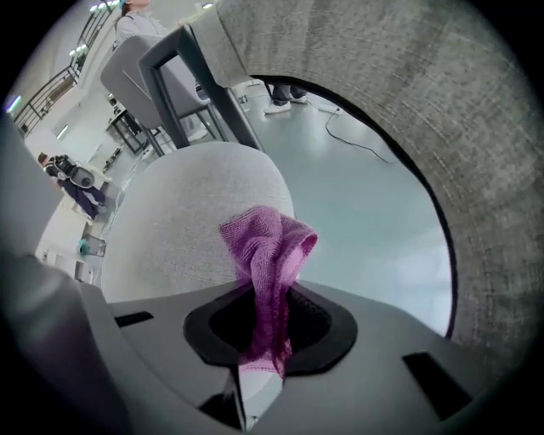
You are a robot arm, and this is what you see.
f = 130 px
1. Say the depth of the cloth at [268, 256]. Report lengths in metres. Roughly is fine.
0.09 metres
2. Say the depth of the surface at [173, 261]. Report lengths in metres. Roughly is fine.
0.12 metres
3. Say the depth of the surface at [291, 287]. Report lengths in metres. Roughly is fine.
0.08 metres
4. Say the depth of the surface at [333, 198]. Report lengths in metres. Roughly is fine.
0.58 metres
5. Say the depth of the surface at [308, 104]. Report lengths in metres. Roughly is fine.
1.05 metres
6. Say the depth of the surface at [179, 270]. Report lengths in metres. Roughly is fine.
0.12 metres
